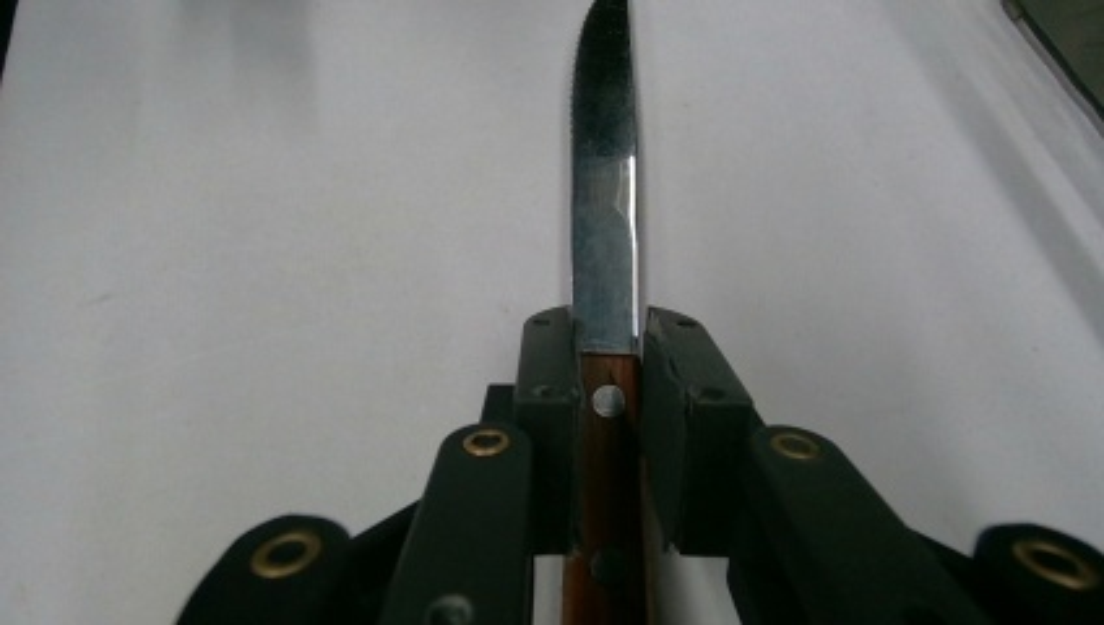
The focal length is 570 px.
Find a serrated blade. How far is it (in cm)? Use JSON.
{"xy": [602, 92], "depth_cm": 11.5}
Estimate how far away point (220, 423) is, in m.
0.107
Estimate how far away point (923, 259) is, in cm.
12.0
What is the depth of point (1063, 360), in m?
0.111
